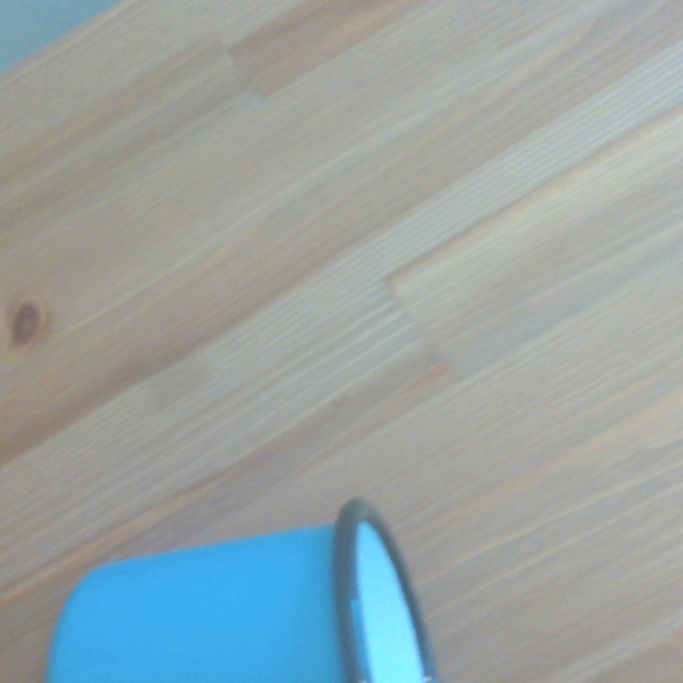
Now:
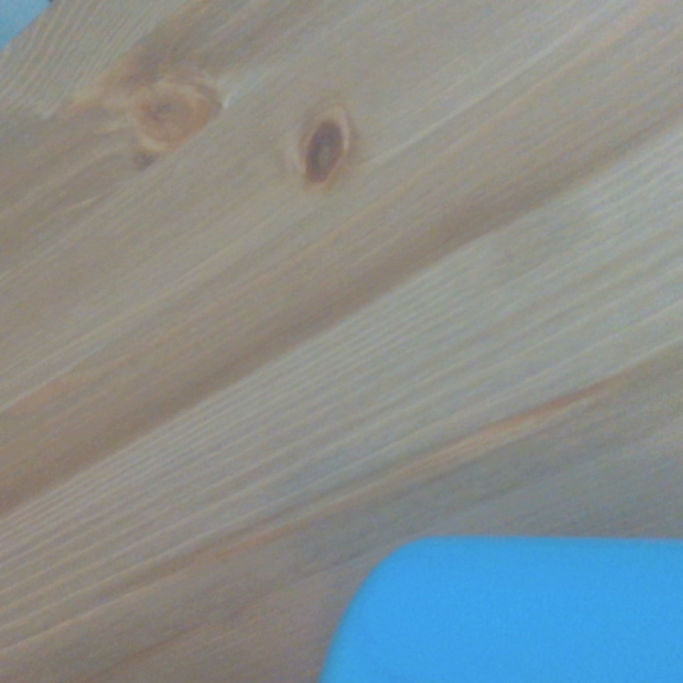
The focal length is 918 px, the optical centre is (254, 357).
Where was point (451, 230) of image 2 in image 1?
[122, 377]
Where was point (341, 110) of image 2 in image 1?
[40, 295]
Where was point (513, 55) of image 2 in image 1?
[158, 266]
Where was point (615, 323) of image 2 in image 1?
[229, 432]
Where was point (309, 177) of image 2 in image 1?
[14, 341]
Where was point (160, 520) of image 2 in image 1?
out of view
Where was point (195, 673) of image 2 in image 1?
out of view
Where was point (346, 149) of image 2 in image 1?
[44, 323]
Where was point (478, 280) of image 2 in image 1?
[142, 409]
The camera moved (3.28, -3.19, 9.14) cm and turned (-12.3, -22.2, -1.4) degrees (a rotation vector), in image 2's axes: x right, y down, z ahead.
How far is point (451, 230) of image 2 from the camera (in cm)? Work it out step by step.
Match in image 1: (122, 377)
Lens distortion: small
Without the rotation = (122, 377) rotated by (12.3, 22.2, 1.4) degrees = (488, 175)
Disparity in y = 175 - 230 = -55 px
Pixels from centre = 175 - 357 = -182 px
Depth = (focal length * move down - pixels from centre * move ahead) / disparity = (918 * (-3.19) - (-182) * 9.14) / (-55) = (-2928.42 - (-1663.48)) / (-55) = -1264.94 / (-55) = 23.0 cm
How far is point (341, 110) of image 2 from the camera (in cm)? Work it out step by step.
Match in image 1: (40, 295)
Lens distortion: small
Without the rotation = (40, 295) rotated by (12.3, 22.2, 1.4) degrees = (405, 90)
Disparity in x = 405 - 341 = 64 px
Pixels from centre = 405 - 254 = 151 px
Depth = (focal length * move right - pixels from centre * move ahead) / disparity = (918 * 3.28 - 151 * 9.14) / 64 = (3011.04 - 1380.14) / 64 = 1630.9 / 64 = 25.5 cm
